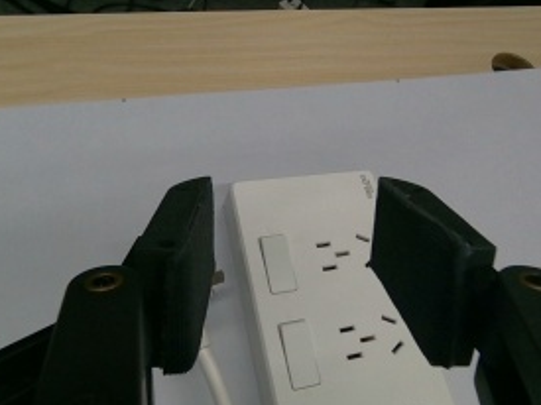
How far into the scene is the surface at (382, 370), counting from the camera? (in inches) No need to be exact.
8 in
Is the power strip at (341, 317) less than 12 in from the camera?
Yes
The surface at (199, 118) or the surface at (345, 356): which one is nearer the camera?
The surface at (345, 356)
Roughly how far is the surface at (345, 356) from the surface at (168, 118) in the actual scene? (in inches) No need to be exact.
7 in
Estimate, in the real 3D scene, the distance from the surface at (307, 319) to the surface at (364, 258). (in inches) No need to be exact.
2 in
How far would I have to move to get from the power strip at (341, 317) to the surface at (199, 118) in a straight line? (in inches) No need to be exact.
6 in
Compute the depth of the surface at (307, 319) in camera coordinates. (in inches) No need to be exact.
8 in
